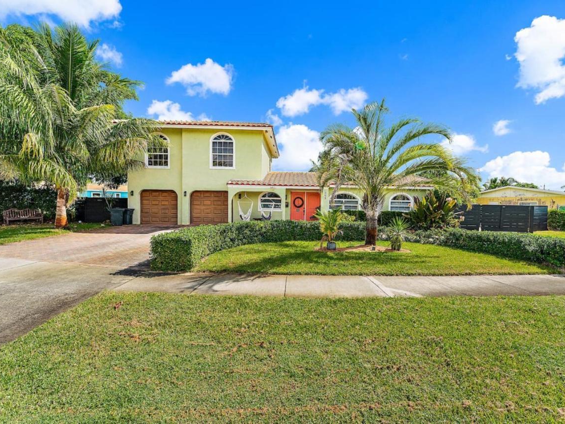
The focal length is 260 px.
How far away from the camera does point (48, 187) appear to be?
1719cm

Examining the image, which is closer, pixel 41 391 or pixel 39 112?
pixel 41 391

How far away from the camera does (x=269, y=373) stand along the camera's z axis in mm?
2800

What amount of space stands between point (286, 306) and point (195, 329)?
1.47 meters

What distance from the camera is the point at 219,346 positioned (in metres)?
3.31

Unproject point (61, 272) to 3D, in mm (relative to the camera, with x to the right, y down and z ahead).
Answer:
(-5267, 1462, 6484)

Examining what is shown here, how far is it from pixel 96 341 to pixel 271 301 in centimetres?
248

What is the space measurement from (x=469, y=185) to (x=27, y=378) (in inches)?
458

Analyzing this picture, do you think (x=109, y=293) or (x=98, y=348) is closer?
(x=98, y=348)

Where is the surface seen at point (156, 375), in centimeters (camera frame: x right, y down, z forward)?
(-132, 173, 282)

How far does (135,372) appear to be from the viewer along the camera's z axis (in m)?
2.87

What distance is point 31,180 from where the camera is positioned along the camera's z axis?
1268cm

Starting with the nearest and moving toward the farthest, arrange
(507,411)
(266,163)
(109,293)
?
1. (507,411)
2. (109,293)
3. (266,163)

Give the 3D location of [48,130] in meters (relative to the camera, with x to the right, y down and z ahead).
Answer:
(-10.40, -3.66, 12.16)

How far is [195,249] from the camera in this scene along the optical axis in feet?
22.7

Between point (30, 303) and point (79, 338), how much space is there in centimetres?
206

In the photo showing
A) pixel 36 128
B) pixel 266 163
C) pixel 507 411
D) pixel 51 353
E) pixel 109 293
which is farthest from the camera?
pixel 266 163

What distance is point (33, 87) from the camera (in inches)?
464

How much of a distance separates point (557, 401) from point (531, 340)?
1192 mm

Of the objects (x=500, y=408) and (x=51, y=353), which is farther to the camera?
(x=51, y=353)

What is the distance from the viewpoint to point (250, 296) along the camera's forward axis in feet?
16.1

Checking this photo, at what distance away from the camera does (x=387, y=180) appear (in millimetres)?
9646

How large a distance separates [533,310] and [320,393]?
4238mm
